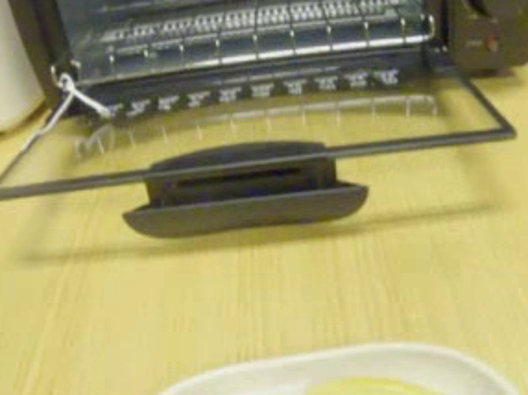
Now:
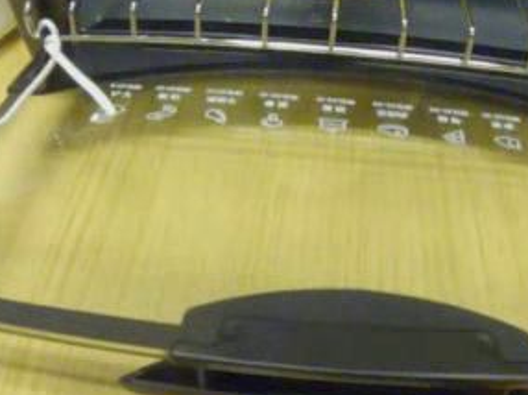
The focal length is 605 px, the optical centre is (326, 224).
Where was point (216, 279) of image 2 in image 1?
hidden
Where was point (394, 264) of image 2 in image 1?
hidden
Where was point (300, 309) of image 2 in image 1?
[214, 155]
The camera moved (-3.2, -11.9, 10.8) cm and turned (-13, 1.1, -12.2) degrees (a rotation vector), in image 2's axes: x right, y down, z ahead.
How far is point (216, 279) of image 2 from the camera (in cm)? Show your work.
In image 1: hidden, so can't triangulate
Depth by eye ≈ 18.2 cm
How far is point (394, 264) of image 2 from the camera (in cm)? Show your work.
In image 1: hidden, so can't triangulate
Depth by eye ≈ 18.7 cm
